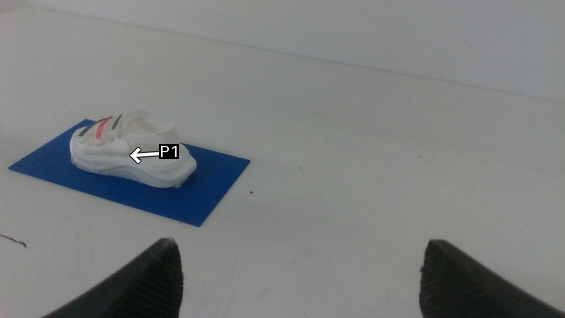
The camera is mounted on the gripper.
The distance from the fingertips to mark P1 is 257 mm.
